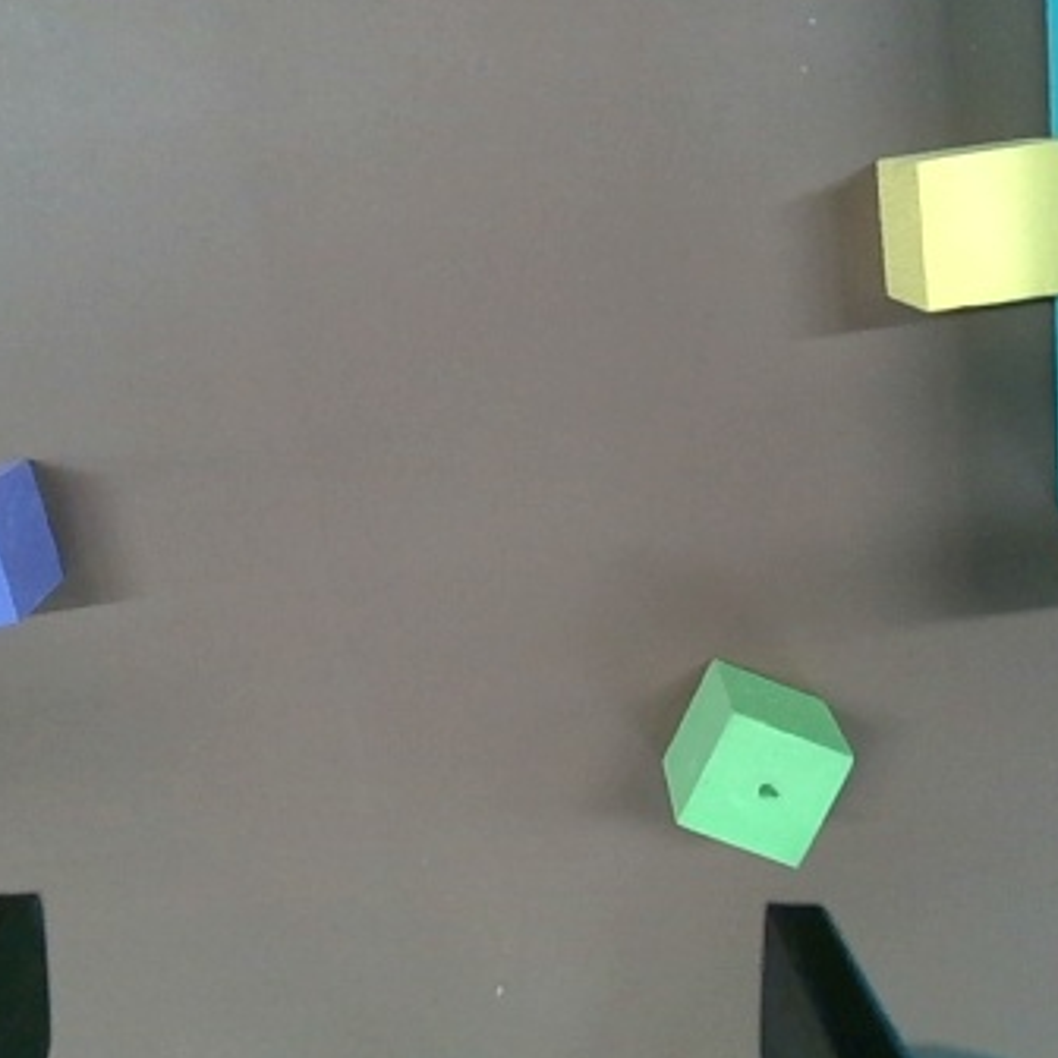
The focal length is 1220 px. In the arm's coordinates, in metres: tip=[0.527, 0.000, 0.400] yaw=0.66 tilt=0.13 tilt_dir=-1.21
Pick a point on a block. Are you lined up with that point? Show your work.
Block: pixel (757, 763)
Going straight down, the gripper lands at: (495, 409)
Offset right in the image ≈ 0.114 m
Offset up in the image ≈ -0.147 m
Image right, in the arm's axes = (cos(yaw), sin(yaw)) = (cos(0.66), sin(0.66)) = (0.790, 0.613)
Image up, in the arm's axes = (-sin(yaw), cos(yaw)) = (-0.613, 0.790)
Move = offset right × image right + offset up × image up = 0.114 × (0.790, 0.613) + (-0.147) × (-0.613, 0.790) = (0.180, -0.046) m
New position = tip + move = (0.527, 0.000) + (0.180, -0.046) = (0.707, -0.046) m
Length of the move = √(0.180² + (-0.046)²) = 0.186 m
Lined up (within 0.02 m)? 0.186 ≥ 0.02, so no
